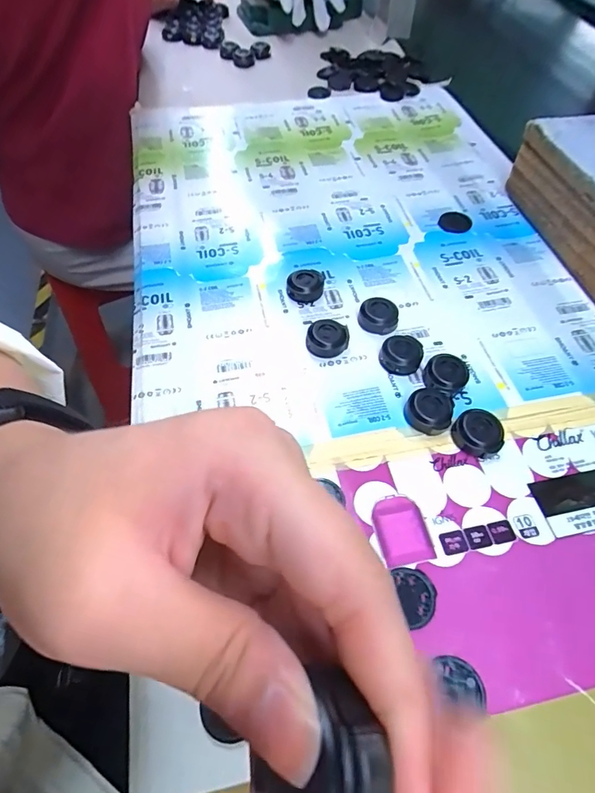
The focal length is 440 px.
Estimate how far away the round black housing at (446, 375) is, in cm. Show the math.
Edges: (425, 365), (468, 382)
Physical span ≈ 3.1 cm
Span in pixels = √((468 - 425)² + (382 - 365)²) = 46 px
Distance = focal length · physical span / span in pixels = 440 · 3.1 / 46 = 29.7 cm
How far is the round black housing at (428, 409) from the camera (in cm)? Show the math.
Edges: (403, 411), (453, 411)
Physical span ≈ 3.3 cm
Span in pixels = 453 - 403 = 50 px
Distance = focal length · physical span / span in pixels = 440 · 3.3 / 50 = 29.0 cm
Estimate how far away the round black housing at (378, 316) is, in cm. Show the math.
Edges: (357, 317), (398, 316)
Physical span ≈ 3.2 cm
Span in pixels = √((398 - 357)² + (317 - 316)²) = 41 px
Distance = focal length · physical span / span in pixels = 440 · 3.2 / 41 = 34.3 cm
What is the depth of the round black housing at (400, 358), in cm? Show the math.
Edges: (378, 355), (423, 355)
Physical span ≈ 3.2 cm
Span in pixels = 423 - 378 = 45 px
Distance = focal length · physical span / span in pixels = 440 · 3.2 / 45 = 31.3 cm
